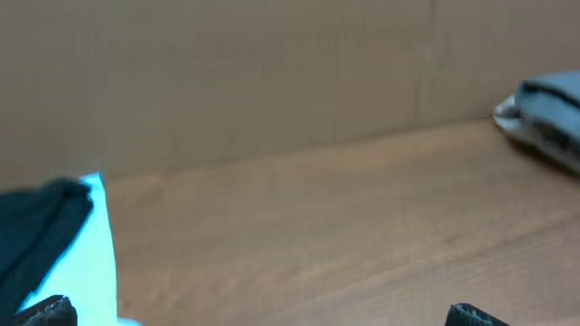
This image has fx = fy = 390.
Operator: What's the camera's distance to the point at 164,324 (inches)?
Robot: Close to 14 in.
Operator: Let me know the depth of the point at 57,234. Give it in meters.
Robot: Approximately 0.46 m.
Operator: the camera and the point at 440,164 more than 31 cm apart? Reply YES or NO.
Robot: YES.
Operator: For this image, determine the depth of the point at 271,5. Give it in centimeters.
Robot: About 52 cm from the camera.
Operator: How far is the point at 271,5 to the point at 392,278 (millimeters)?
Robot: About 369 mm, straight-line.
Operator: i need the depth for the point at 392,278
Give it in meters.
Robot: 0.40 m.
